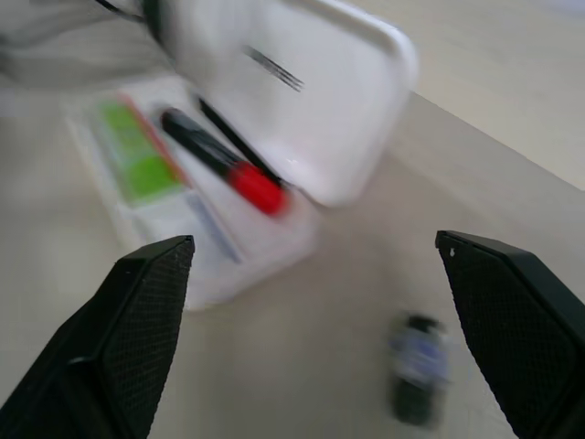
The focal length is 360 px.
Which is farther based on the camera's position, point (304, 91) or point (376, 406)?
point (304, 91)

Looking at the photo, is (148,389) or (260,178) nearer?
(148,389)

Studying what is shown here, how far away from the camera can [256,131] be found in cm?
22.6

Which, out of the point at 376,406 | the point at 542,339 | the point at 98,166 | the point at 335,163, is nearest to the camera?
the point at 542,339

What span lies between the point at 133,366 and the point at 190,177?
0.166 m

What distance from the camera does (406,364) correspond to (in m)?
0.142

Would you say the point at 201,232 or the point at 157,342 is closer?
the point at 157,342

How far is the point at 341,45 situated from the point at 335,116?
3.3 centimetres

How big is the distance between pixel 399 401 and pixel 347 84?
0.447 ft

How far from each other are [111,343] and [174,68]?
0.315m

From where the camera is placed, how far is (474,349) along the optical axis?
0.261 ft

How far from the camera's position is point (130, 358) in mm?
62

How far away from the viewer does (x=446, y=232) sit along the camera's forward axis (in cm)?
10.0

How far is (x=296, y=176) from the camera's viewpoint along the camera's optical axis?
0.652ft

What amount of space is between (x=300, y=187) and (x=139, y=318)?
0.139 m

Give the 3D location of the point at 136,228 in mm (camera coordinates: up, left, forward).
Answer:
(-5, 79, 186)

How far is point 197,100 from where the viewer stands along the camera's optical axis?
263 millimetres

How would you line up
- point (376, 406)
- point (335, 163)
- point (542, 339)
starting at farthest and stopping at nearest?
point (335, 163)
point (376, 406)
point (542, 339)

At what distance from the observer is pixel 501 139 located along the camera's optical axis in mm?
265

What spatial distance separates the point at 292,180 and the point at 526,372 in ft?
0.489

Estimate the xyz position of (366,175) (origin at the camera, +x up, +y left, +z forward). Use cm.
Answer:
(2.1, -3.7, 16.7)

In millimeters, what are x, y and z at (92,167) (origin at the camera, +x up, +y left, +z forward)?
(32, 121, 222)

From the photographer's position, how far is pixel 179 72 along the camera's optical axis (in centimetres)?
31.5
